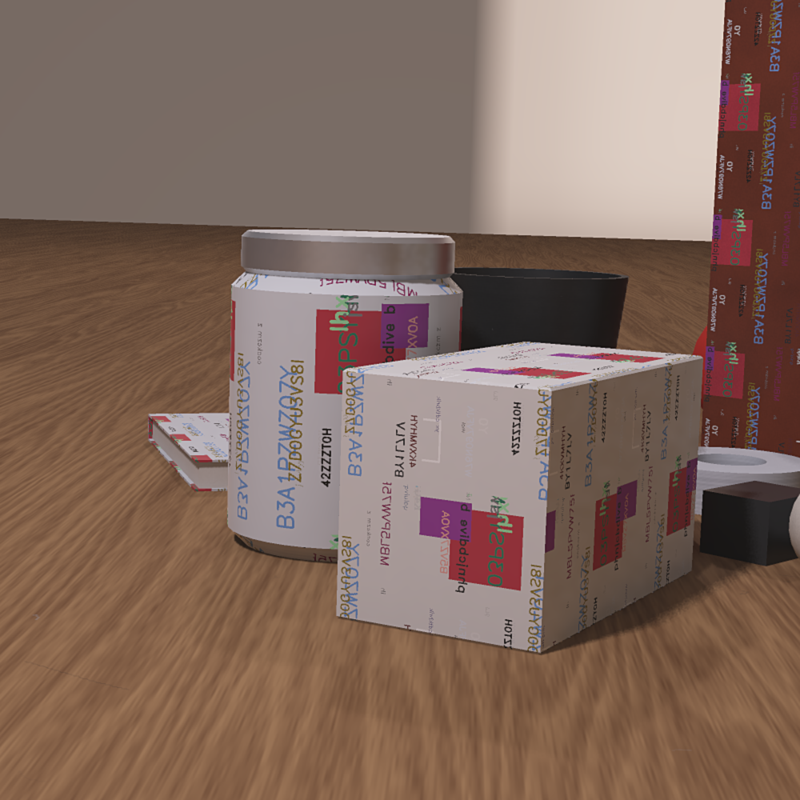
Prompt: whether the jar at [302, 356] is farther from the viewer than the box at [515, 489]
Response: yes

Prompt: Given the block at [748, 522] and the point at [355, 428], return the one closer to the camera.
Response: the point at [355, 428]

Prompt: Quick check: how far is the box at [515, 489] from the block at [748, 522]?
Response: 162 mm

